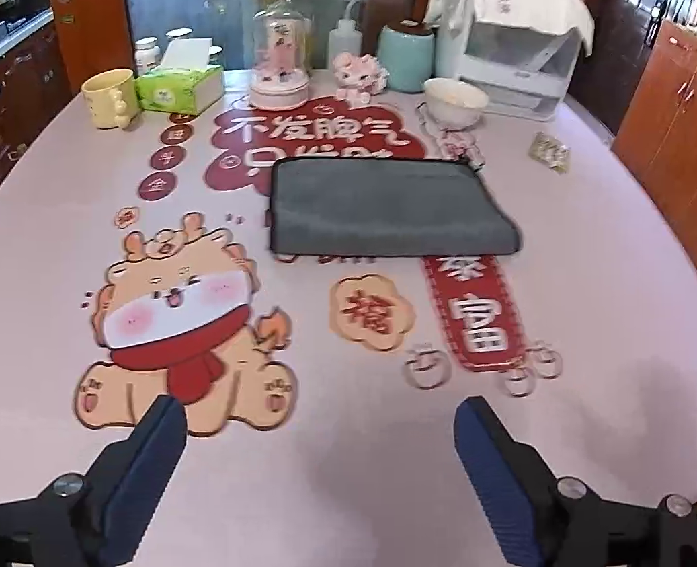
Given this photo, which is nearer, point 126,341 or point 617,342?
point 126,341

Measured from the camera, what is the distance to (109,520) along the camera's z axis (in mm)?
60

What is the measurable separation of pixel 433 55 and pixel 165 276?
64.9 centimetres

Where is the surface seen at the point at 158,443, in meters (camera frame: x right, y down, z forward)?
(-0.046, 0.039, 0.088)

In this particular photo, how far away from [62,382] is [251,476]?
0.210m

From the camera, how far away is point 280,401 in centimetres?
34.6

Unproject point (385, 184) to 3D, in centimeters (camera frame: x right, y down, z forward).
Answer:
(5.0, -13.1, 53.8)

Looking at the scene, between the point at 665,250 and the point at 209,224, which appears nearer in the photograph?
the point at 209,224

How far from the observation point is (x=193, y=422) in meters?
0.323

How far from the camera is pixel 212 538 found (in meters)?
0.264

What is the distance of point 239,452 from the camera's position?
1.027ft

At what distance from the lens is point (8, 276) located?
390 mm

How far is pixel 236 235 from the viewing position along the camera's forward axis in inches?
18.29

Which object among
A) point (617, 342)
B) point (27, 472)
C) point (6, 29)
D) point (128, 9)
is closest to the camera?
point (27, 472)

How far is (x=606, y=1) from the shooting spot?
2246mm

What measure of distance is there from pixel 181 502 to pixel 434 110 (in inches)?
26.30

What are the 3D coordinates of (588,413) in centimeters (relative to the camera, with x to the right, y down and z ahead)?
(25.3, 13.3, 36.4)

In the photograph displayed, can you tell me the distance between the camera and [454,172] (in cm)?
57.5

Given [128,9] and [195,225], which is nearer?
[195,225]

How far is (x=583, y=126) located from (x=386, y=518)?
2.997 feet

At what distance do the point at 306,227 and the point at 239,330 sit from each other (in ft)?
0.450

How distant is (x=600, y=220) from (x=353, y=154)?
41.0cm

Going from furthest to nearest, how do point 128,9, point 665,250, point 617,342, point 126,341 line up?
point 128,9 > point 665,250 > point 617,342 > point 126,341
